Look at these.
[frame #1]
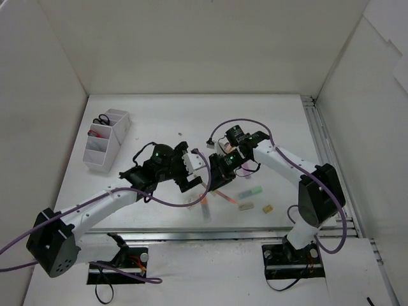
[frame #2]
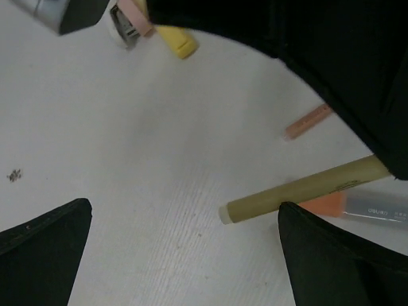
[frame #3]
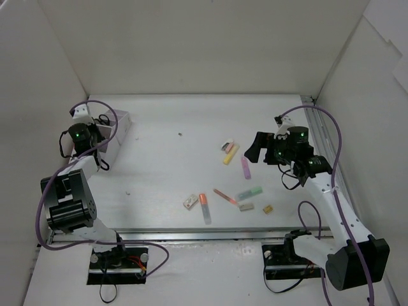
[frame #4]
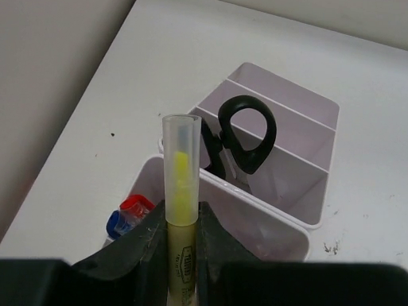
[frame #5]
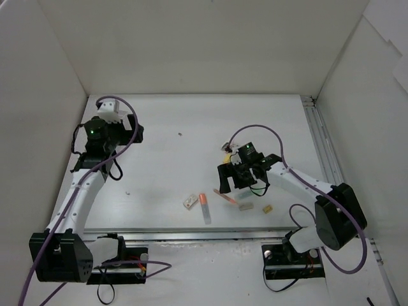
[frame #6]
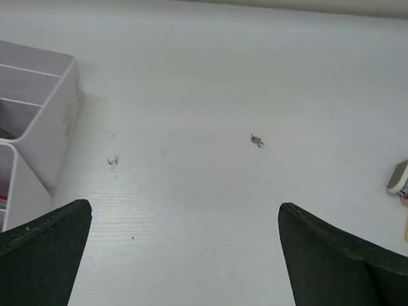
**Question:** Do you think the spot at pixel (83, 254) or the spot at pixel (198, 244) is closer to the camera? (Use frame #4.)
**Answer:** The spot at pixel (198, 244)

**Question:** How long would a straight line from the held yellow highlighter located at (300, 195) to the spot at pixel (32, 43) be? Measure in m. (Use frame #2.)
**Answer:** 0.398 metres

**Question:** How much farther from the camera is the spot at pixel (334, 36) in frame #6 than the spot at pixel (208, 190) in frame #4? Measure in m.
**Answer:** 0.406 metres

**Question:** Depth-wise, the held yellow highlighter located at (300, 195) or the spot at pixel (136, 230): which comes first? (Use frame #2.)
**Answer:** The held yellow highlighter located at (300, 195)

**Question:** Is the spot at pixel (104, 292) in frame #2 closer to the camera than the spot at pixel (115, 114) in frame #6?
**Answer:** Yes

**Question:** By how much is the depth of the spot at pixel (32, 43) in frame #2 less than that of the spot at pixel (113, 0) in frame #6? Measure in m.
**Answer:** 0.096 metres

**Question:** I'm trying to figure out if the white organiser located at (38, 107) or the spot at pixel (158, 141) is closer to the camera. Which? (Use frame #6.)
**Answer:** The white organiser located at (38, 107)

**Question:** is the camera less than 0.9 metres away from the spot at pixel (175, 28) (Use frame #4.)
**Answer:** Yes

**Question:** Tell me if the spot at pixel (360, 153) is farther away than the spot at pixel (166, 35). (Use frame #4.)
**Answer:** No

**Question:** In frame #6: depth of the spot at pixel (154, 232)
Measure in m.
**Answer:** 0.361 metres

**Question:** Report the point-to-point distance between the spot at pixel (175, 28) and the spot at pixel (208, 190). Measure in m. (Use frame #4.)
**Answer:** 0.292 metres

